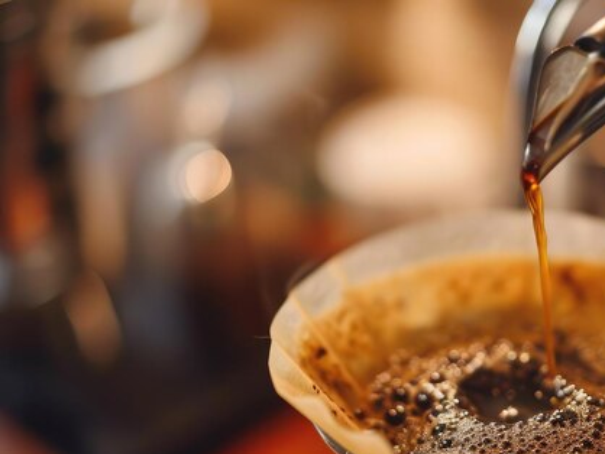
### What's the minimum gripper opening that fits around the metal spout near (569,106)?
1.8 cm.

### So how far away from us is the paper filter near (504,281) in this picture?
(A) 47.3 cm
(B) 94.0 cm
(A)

